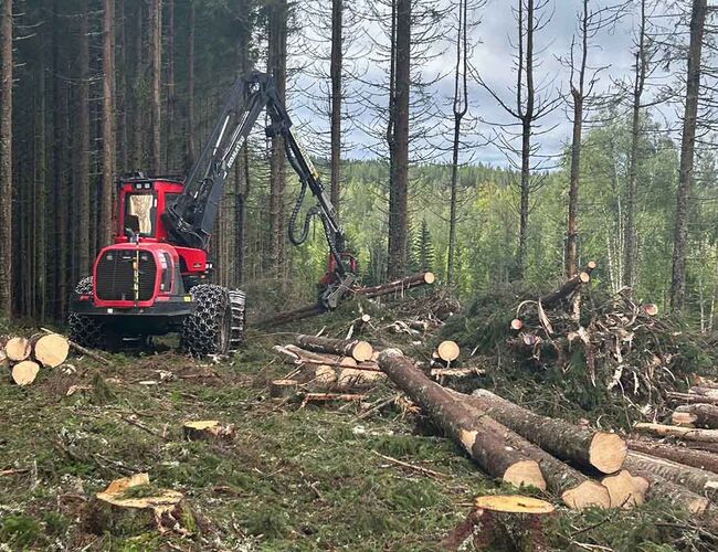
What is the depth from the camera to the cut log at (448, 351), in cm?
924.2
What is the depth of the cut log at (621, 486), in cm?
542.2
